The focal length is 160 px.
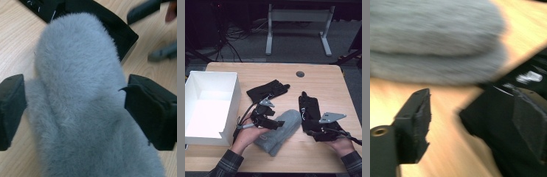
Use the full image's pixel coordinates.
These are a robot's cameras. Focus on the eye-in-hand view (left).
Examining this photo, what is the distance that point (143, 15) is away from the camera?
0.213m

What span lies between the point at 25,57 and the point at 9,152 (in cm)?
10.9

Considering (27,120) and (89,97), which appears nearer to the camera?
(89,97)

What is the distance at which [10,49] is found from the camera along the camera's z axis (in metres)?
0.184

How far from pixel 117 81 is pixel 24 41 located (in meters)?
0.137

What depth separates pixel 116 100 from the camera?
0.124m

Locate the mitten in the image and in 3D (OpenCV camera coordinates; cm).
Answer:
[85,111], at (-0.2, 1.6, 11.8)

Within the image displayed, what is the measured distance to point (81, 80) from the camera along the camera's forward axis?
4.87 inches

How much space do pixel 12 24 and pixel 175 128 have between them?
0.215 meters

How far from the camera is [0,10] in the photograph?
20.4 centimetres

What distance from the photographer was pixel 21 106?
8.7cm

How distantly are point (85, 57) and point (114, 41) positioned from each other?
128 millimetres

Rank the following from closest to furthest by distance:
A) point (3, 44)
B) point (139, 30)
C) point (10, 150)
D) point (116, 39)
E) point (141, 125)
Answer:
1. point (141, 125)
2. point (10, 150)
3. point (3, 44)
4. point (116, 39)
5. point (139, 30)

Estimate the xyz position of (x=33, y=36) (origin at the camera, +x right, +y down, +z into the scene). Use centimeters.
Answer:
(-7.4, -7.0, 20.7)

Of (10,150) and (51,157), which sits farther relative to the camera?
(10,150)

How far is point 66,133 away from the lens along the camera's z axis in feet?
0.369

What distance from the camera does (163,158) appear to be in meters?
0.199

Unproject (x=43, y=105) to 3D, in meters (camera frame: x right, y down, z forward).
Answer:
(-0.037, 0.014, 0.128)
